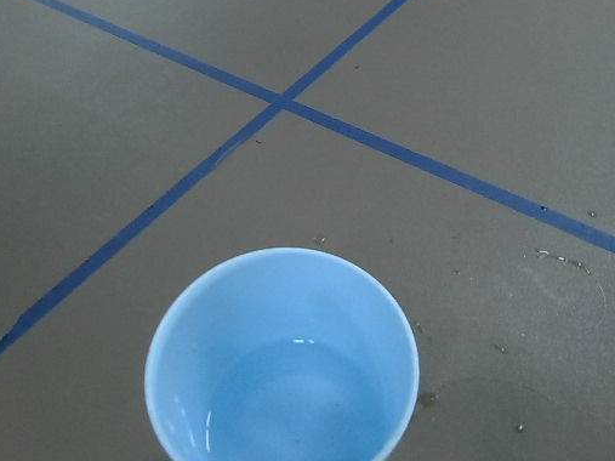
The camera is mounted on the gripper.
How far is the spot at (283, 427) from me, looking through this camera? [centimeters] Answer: About 22 cm.
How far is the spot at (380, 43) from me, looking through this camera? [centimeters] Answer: About 40 cm.
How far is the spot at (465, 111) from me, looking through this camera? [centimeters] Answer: About 35 cm.
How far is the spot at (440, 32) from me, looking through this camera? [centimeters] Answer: About 40 cm.
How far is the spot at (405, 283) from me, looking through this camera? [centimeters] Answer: About 27 cm.
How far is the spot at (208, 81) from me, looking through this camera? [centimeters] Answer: About 38 cm.
